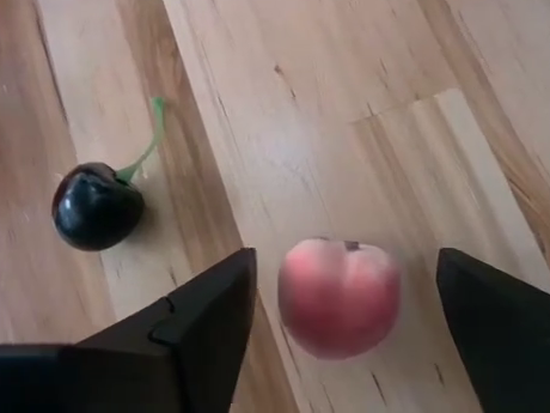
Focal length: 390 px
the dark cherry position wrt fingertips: Left: 7.1 cm / up: 1.7 cm / forward: 0.2 cm
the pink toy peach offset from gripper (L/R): Left: 0.5 cm
